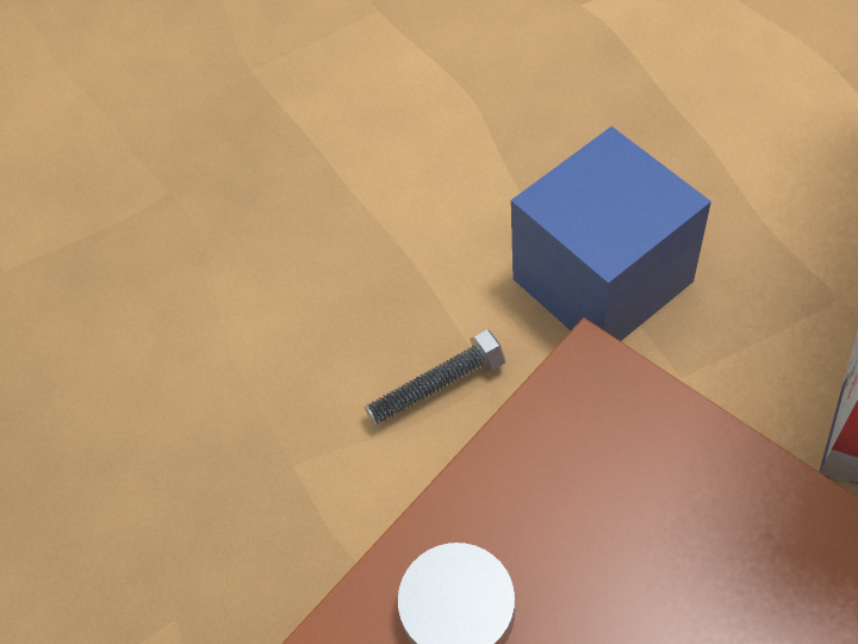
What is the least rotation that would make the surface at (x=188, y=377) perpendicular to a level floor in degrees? 90°
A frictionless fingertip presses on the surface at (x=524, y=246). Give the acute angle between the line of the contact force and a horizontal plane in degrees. 0°
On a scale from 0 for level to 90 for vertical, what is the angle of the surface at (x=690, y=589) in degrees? 0°
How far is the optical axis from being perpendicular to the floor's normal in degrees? 58°
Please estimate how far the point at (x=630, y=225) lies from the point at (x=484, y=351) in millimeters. 46 mm
